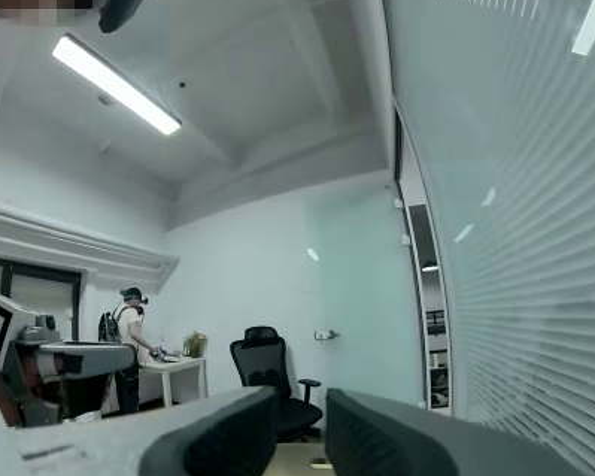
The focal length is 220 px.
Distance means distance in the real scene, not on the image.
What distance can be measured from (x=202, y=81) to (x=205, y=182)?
142.6 cm

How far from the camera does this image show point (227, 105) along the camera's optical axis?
8.023ft

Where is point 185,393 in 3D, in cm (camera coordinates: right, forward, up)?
(-147.5, 228.5, -193.6)

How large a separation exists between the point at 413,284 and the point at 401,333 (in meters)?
0.42

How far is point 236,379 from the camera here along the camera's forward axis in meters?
2.08

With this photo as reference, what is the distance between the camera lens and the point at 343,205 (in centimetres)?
217.1

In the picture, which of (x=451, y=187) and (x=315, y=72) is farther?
(x=315, y=72)

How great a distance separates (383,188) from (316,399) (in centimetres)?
205.8

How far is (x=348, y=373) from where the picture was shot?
1678 millimetres

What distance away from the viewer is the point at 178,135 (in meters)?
2.66

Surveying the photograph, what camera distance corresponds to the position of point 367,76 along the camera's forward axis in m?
2.19

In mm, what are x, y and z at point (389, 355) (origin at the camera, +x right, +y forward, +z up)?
(770, 1597, -950)

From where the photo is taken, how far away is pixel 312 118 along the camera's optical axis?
276.3cm

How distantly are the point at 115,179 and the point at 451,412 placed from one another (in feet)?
13.08

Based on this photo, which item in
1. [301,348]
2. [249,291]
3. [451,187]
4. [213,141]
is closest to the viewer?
[451,187]

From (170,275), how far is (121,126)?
2.03 m

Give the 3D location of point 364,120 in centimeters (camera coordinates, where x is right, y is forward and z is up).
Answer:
(76.2, 249.1, 138.9)

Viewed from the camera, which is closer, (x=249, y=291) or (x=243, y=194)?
(x=249, y=291)

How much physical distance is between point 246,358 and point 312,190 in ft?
5.77

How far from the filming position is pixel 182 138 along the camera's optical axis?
272.2 cm

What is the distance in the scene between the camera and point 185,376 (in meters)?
2.35

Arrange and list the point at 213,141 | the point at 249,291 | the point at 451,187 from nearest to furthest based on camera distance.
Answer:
the point at 451,187 < the point at 249,291 < the point at 213,141

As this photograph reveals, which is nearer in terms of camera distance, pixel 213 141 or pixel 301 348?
pixel 301 348
